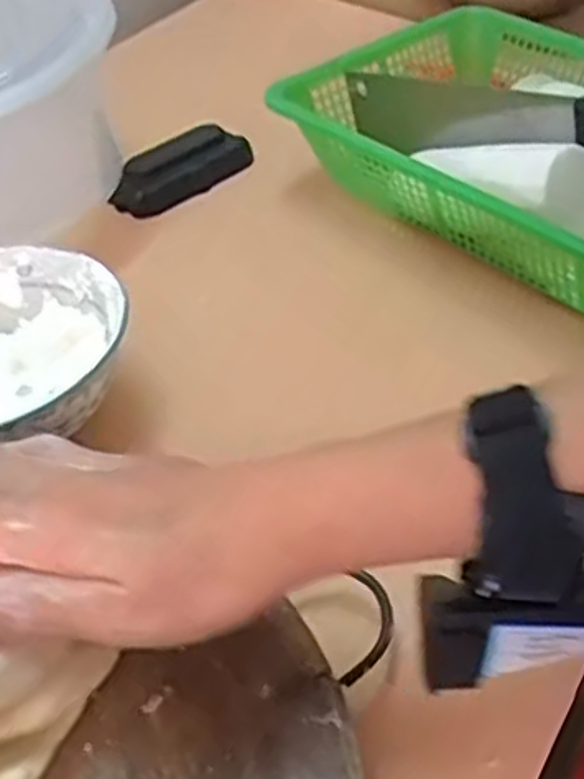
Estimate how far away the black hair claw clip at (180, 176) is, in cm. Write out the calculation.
Endpoints: (109, 204), (244, 137)
True size ≈ 10.9 cm
Apparent size = √((244 - 109)² + (204 - 137)²) = 151 px
Focal length ≈ 930 px
Depth = focal length × true size / apparent size = 930 × 10.9 / 151 = 67.1 cm
